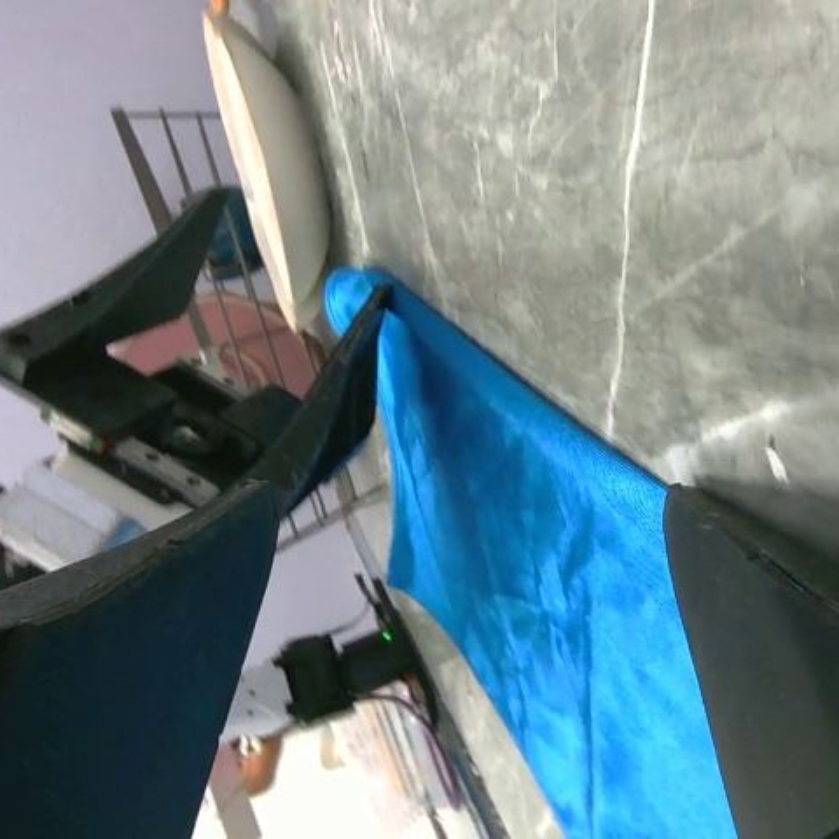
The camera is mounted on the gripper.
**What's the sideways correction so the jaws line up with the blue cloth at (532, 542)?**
1.9 cm to the right.

